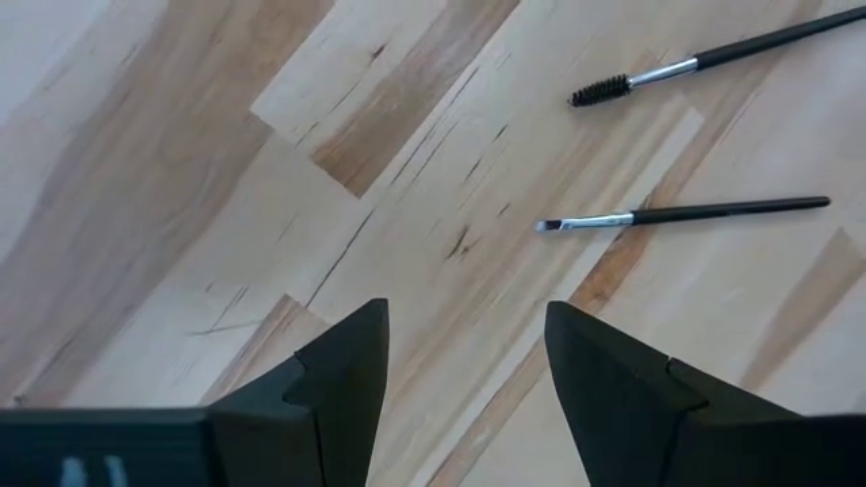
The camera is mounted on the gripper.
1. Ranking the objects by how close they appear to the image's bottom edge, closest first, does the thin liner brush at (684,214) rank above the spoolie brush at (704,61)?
yes
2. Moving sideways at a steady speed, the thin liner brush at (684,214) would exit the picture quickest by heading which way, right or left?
right
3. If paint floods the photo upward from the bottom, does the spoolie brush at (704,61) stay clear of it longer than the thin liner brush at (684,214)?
yes
